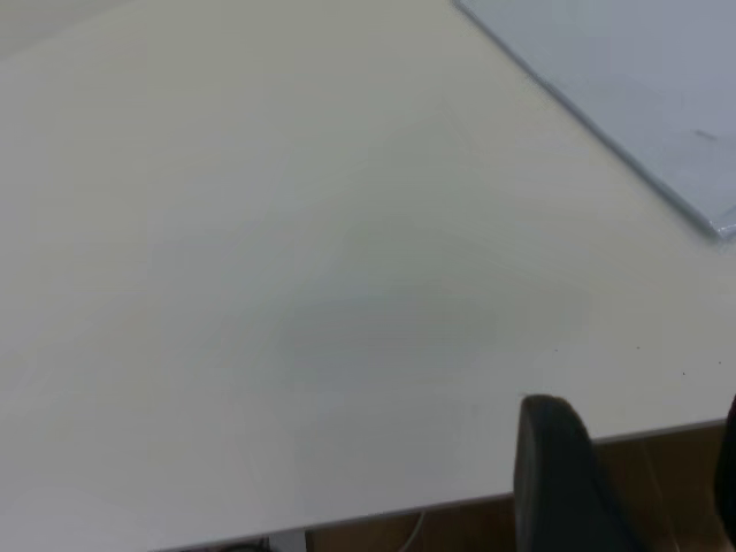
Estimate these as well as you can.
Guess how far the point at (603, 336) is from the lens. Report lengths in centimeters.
Roughly 48.9 centimeters
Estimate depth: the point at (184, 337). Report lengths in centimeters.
Roughly 51.5 centimeters
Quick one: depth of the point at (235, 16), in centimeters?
Roughly 64.7 centimeters
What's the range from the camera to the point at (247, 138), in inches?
Roughly 23.1 inches
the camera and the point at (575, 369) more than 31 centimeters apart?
Yep
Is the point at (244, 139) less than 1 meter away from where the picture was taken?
Yep
